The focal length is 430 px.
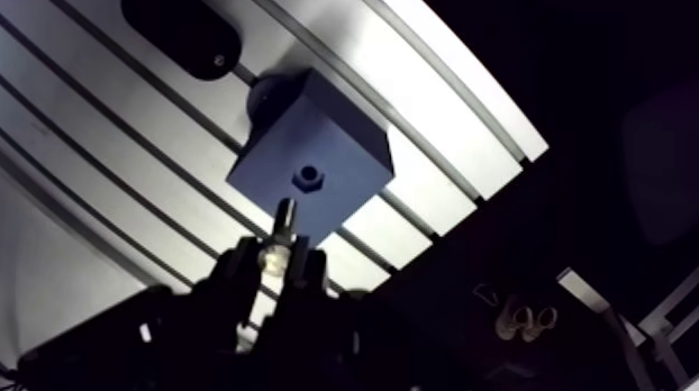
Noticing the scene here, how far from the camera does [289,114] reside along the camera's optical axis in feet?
0.778

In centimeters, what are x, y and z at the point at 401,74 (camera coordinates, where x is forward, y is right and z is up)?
(29.5, 3.7, 8.5)

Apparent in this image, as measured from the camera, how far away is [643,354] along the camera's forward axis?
6.298ft

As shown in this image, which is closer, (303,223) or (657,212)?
(303,223)

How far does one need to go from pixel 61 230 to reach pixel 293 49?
0.949 ft

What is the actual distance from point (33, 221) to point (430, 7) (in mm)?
415

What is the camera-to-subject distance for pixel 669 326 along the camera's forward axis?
1.833 meters

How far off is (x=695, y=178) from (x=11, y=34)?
1267mm

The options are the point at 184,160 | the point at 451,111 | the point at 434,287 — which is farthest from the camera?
the point at 434,287

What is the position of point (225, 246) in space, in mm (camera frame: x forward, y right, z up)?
(371, -111, -45)

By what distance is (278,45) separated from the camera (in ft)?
0.937

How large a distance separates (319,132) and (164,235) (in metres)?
0.208

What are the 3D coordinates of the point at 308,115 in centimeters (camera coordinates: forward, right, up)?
(23.8, -2.3, 4.5)

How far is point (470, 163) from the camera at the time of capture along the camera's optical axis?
328mm

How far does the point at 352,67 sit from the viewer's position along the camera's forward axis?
29.3 cm

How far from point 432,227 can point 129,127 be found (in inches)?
10.51

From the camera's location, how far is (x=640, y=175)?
815 mm

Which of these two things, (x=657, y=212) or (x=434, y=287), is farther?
(x=434, y=287)

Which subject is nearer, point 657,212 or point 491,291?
point 657,212

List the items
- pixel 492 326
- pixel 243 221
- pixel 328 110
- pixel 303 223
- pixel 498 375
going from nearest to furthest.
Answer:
pixel 328 110
pixel 303 223
pixel 243 221
pixel 492 326
pixel 498 375

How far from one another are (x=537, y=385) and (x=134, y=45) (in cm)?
237.6

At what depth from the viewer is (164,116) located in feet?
1.019

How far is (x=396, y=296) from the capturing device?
1680 millimetres
